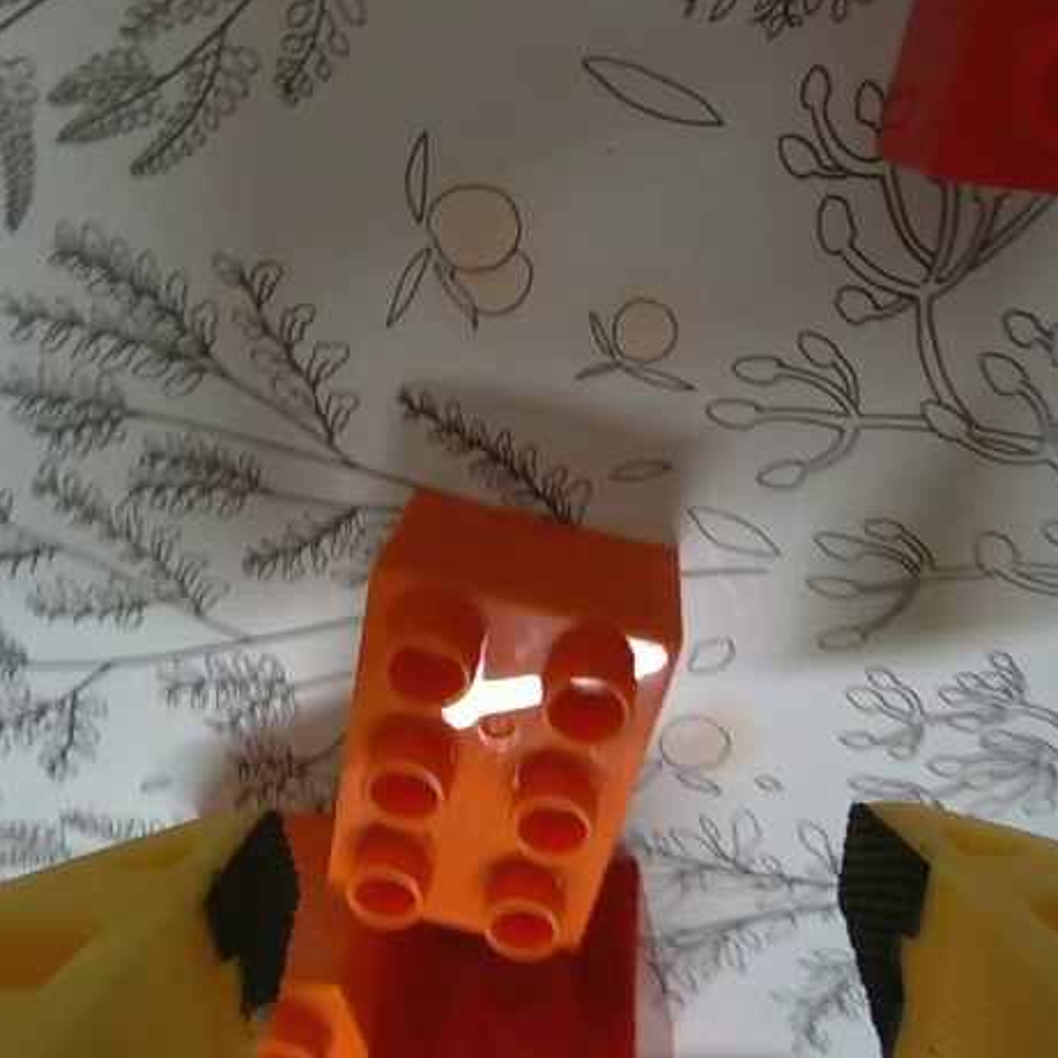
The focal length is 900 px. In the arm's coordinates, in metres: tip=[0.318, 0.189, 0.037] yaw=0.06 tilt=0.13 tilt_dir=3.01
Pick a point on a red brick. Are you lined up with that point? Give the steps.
Red brick: pixel (484, 1001)
Where the gripper would land: (572, 833)
Offset right in the image ≈ -0.012 m
Offset up in the image ≈ -0.029 m
Image right, in the arm's axes = (cos(yaw), sin(yaw)) = (cos(0.06), sin(0.06)) = (0.998, 0.060)
Image up, in the arm's axes = (-sin(yaw), cos(yaw)) = (-0.060, 0.998)
Move = offset right · image right + offset up · image up = -0.012 · (0.998, 0.060) + (-0.029) · (-0.060, 0.998) = (-0.010, -0.030) m
New position = tip + move = (0.318, 0.189) + (-0.010, -0.030) = (0.308, 0.159) m
Distance to move = √((-0.010)² + (-0.030)²) = 0.032 m
Lined up (within 0.02 m)? 0.032 ≥ 0.02, so no
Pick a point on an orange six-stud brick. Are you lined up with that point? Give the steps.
Orange six-stud brick: pixel (507, 737)
Where the gripper would land: (572, 833)
Offset right in the image ≈ -0.007 m
Offset up in the image ≈ 0.009 m
Image right, in the arm's axes = (cos(yaw), sin(yaw)) = (cos(0.06), sin(0.06)) = (0.998, 0.060)
Image up, in the arm's axes = (-sin(yaw), cos(yaw)) = (-0.060, 0.998)
Move = offset right · image right + offset up · image up = -0.007 · (0.998, 0.060) + 0.009 · (-0.060, 0.998) = (-0.008, 0.009) m
New position = tip + move = (0.318, 0.189) + (-0.008, 0.009) = (0.310, 0.198) m
Distance to move = √((-0.008)² + 0.009²) = 0.012 m
Lined up (within 0.02 m)? 0.012 < 0.02, so yes
